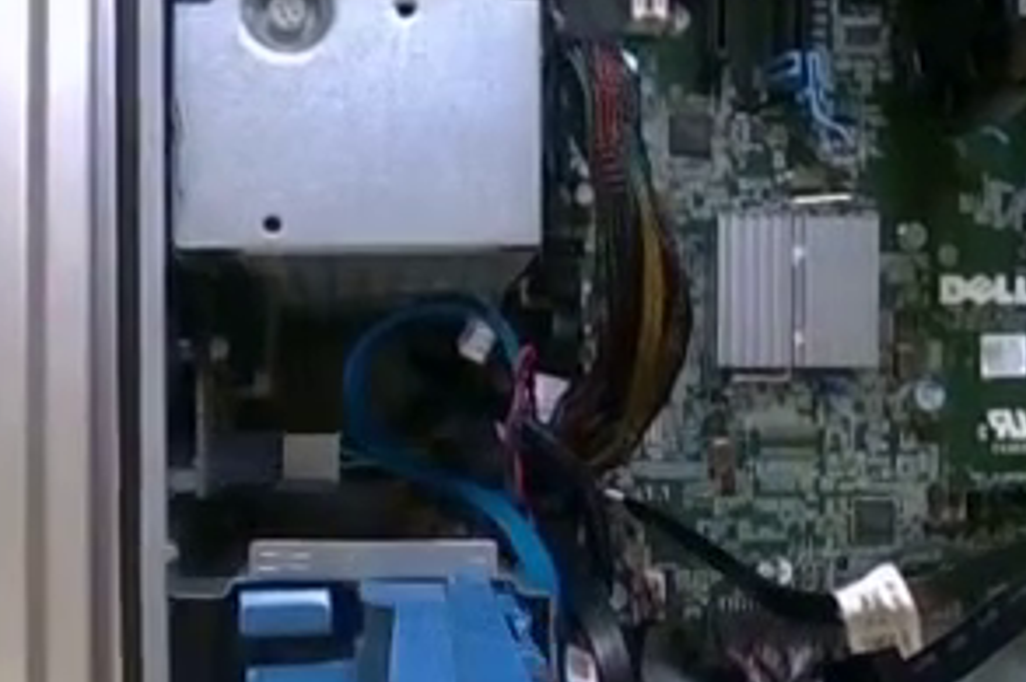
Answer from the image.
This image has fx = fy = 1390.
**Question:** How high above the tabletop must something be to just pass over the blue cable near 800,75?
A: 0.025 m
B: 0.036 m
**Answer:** B

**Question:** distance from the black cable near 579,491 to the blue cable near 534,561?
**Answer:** 0.021 m

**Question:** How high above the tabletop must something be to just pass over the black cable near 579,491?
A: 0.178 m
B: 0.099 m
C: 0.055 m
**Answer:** B

